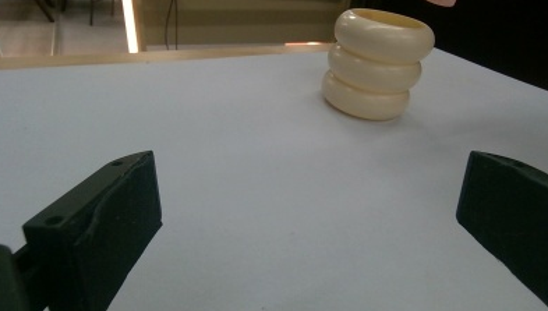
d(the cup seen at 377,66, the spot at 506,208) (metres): 0.25
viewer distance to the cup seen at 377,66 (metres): 0.30
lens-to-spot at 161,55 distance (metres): 0.48
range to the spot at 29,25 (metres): 2.47
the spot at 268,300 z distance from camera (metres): 0.16
